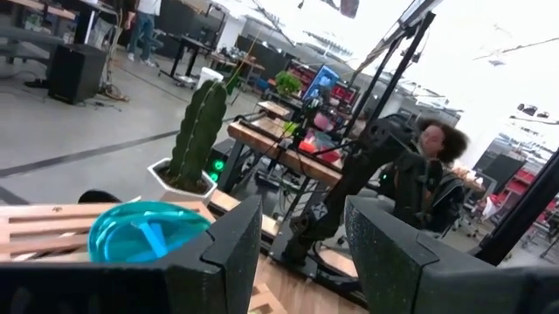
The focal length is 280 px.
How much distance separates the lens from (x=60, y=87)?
2765 mm

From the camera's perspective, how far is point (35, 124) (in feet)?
7.422

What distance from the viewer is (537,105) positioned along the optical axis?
3.960m

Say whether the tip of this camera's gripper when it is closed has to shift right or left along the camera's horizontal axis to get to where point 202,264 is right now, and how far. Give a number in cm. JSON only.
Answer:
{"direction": "left", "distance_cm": 2.6}

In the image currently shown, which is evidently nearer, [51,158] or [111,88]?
[51,158]

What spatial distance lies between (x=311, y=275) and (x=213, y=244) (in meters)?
0.659

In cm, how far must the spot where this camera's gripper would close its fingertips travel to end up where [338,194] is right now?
52.4

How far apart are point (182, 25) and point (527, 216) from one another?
210.05 inches

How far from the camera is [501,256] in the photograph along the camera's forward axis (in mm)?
596

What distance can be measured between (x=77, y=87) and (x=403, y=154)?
3.265 meters

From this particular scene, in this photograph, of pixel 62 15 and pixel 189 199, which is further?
pixel 62 15

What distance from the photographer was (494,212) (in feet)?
14.181

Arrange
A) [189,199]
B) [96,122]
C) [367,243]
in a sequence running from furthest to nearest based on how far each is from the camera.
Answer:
1. [96,122]
2. [189,199]
3. [367,243]

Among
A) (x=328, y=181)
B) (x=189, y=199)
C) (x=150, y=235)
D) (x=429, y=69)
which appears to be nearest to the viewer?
(x=150, y=235)

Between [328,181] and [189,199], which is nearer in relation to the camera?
[189,199]

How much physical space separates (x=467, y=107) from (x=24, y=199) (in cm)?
504.5

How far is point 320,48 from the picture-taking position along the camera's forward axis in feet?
15.275

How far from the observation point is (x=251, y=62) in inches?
194.36

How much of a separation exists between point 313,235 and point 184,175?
0.319 metres

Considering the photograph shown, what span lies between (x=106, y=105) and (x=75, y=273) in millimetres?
3761

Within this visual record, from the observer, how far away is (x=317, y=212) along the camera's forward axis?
25.29 inches

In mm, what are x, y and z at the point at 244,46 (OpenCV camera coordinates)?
(-626, -1946, 4872)

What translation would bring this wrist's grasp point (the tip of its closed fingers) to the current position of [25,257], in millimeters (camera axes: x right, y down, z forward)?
(-244, 71, 147)

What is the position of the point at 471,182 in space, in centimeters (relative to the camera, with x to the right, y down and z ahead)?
(236.6, 29.4, 348.7)

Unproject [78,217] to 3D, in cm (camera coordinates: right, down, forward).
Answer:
(-23.4, 6.8, 32.3)

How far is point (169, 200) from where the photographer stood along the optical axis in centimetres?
51.2

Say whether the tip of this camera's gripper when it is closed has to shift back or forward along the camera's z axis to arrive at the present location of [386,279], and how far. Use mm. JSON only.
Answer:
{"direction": "back", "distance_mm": 36}
